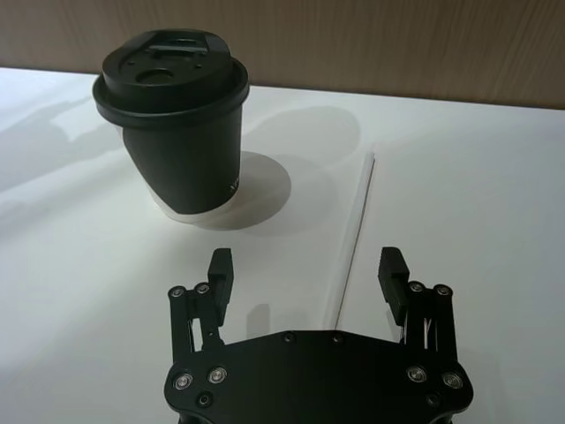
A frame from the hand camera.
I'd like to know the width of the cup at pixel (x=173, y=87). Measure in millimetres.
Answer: 84 mm
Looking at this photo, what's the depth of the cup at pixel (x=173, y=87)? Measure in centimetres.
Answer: 17.7 cm
